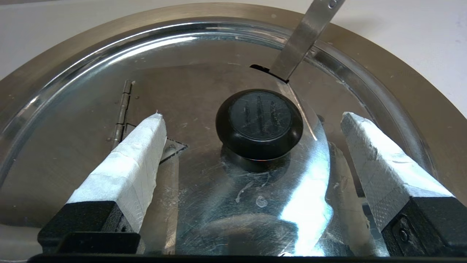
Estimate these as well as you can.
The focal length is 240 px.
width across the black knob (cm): 4
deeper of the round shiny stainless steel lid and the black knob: round shiny stainless steel lid
